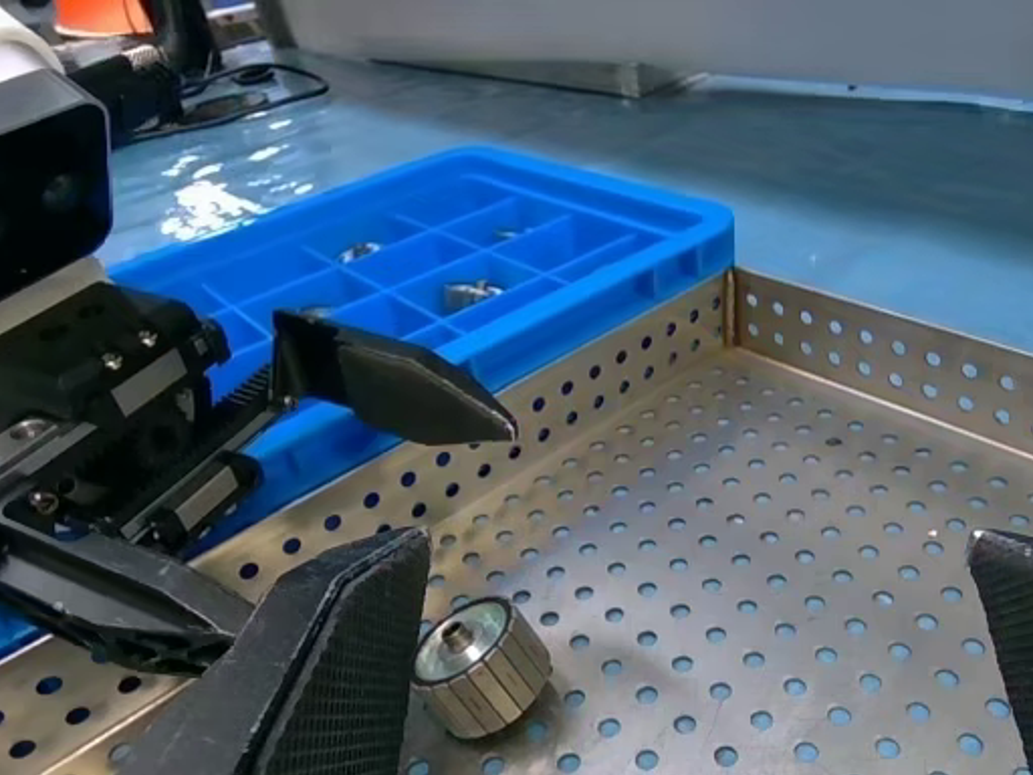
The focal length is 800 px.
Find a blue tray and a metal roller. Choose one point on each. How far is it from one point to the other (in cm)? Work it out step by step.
Blue tray: at (507, 237), depth ≈ 42.2 cm
Metal roller: at (485, 667), depth ≈ 20.8 cm
Gap across the image ≈ 18.3 cm
Depth gap = 42.2 - 20.8 = 21.4 cm
Total distance = sqrt(gap across the image^2 + depth gap^2) = sqrt(18.3^2 + 21.4^2) = 28.2 cm
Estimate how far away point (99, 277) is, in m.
0.18
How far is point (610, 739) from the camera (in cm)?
21.4
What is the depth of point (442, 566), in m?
0.28
